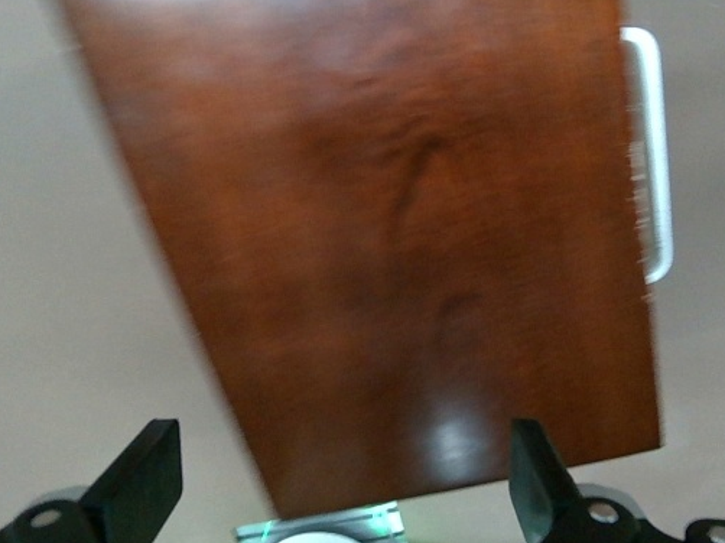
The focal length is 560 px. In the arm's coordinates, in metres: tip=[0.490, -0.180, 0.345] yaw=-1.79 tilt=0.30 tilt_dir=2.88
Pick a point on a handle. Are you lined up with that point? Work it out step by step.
Handle: pixel (644, 48)
Going straight down, the gripper lands at: (364, 236)
Gap right in the image: about 0.226 m
Gap up in the image: about 0.074 m
Image right, in the arm's axes = (cos(yaw), sin(yaw)) = (cos(-1.79), sin(-1.79)) = (-0.217, -0.976)
Image up, in the arm's axes = (-sin(yaw), cos(yaw)) = (0.976, -0.217)
Move = gap right * image right + gap up * image up = 0.226 * (-0.217, -0.976) + 0.074 * (0.976, -0.217) = (0.023, -0.237) m
New position = tip + move = (0.490, -0.180) + (0.023, -0.237) = (0.513, -0.417) m
Distance to move = sqrt(0.023^2 + (-0.237)^2) = 0.238 m
Lined up (within 0.02 m)? 0.238 >= 0.02, so no
